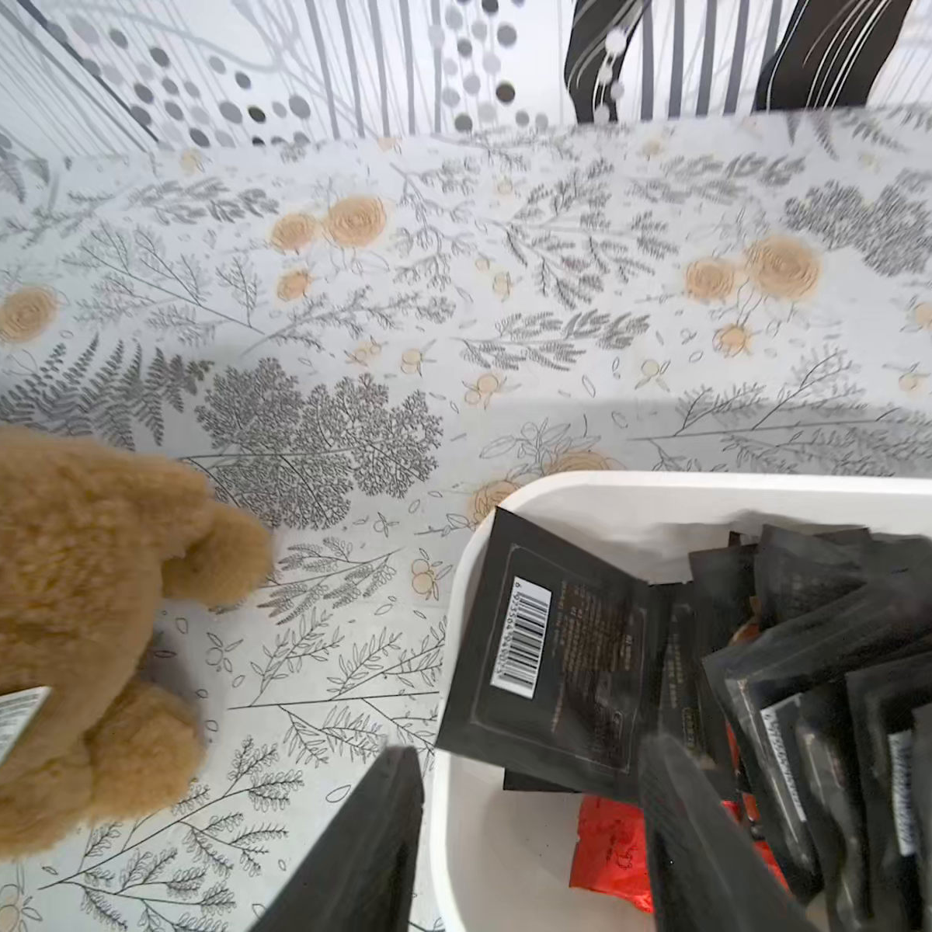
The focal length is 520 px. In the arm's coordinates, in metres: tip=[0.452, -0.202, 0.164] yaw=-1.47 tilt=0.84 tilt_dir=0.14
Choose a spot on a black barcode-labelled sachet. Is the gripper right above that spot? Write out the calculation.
Black barcode-labelled sachet: pixel (526, 623)
Spot straight below the gripper: (536, 727)
Offset right in the image ≈ -0.003 m
Offset up in the image ≈ 0.032 m
Image right, in the arm's axes = (cos(yaw), sin(yaw)) = (cos(-1.47), sin(-1.47)) = (0.101, -0.995)
Image up, in the arm's axes = (-sin(yaw), cos(yaw)) = (0.995, 0.101)
Move = offset right × image right + offset up × image up = -0.003 × (0.101, -0.995) + 0.032 × (0.995, 0.101) = (0.032, 0.006) m
Goal = tip + move = (0.452, -0.202) + (0.032, 0.006) = (0.484, -0.196) m
Distance to move = √(0.032² + 0.006²) = 0.033 m
Lined up (within 0.02 m)? 0.033 ≥ 0.02, so no
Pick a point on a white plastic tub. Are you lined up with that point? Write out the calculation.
White plastic tub: pixel (640, 519)
Spot straight below the gripper: (536, 727)
Offset right in the image ≈ 0.045 m
Offset up in the image ≈ 0.074 m
Image right, in the arm's axes = (cos(yaw), sin(yaw)) = (cos(-1.47), sin(-1.47)) = (0.101, -0.995)
Image up, in the arm's axes = (-sin(yaw), cos(yaw)) = (0.995, 0.101)
Move = offset right × image right + offset up × image up = 0.045 × (0.101, -0.995) + 0.074 × (0.995, 0.101) = (0.078, -0.037) m
Goal = tip + move = (0.452, -0.202) + (0.078, -0.037) = (0.530, -0.239) m
Distance to move = √(0.078² + (-0.037)²) = 0.086 m
Lined up (within 0.02 m)? 0.086 ≥ 0.02, so no
